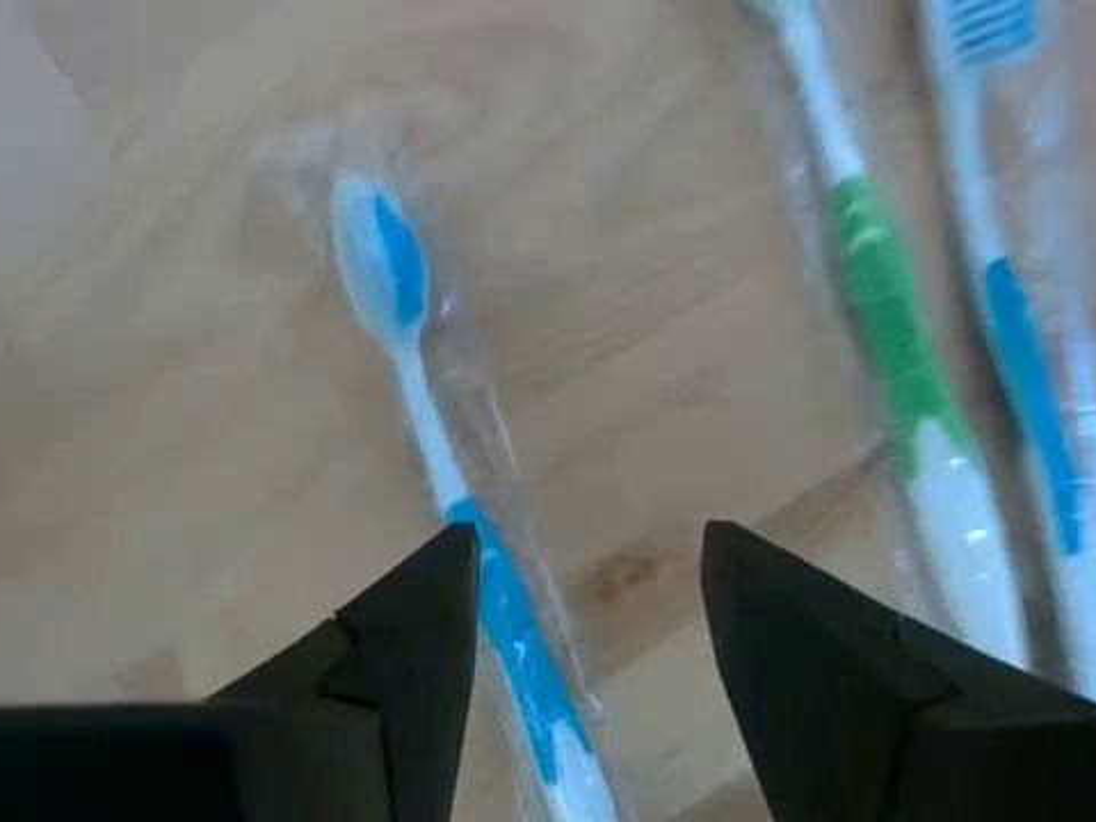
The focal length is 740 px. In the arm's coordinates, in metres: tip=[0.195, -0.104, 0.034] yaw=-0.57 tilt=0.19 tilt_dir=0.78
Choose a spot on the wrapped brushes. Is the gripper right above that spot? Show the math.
Wrapped brushes: pixel (444, 457)
Spot straight below the gripper: (557, 475)
Gap right in the image ≈ -0.023 m
Gap up in the image ≈ 0.004 m
Image right, in the arm's axes = (cos(yaw), sin(yaw)) = (cos(-0.57), sin(-0.57)) = (0.842, -0.540)
Image up, in the arm's axes = (-sin(yaw), cos(yaw)) = (0.540, 0.842)
Move = gap right × image right + gap up × image up = -0.023 × (0.842, -0.540) + 0.004 × (0.540, 0.842) = (-0.017, 0.016) m
Target = tip + move = (0.195, -0.104) + (-0.017, 0.016) = (0.178, -0.088) m
Length of the move = √((-0.017)² + 0.016²) = 0.023 m
Lined up (within 0.02 m)? 0.023 ≥ 0.02, so no
